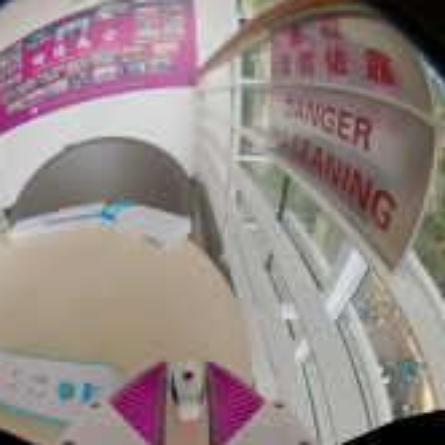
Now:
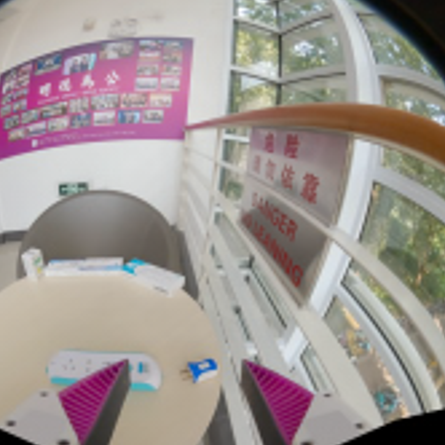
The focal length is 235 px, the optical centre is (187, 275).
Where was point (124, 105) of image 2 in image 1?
[126, 59]
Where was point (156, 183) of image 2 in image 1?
[171, 133]
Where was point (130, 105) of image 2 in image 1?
[132, 58]
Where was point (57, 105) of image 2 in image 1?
[54, 71]
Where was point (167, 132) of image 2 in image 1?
[177, 79]
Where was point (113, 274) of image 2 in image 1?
[89, 225]
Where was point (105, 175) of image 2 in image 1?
[114, 130]
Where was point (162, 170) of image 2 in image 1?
[175, 118]
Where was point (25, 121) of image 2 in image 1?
[22, 93]
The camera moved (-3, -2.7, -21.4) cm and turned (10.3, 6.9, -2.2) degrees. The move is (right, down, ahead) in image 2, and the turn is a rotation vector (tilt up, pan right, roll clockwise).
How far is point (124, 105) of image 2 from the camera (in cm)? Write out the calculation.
Match in image 1: (126, 59)
Lens distortion: too large to triangulate
Depth by eye ~ 169.8 cm
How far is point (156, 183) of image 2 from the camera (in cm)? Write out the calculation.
Match in image 1: (171, 133)
Lens distortion: too large to triangulate
Depth by eye ~ 221.1 cm
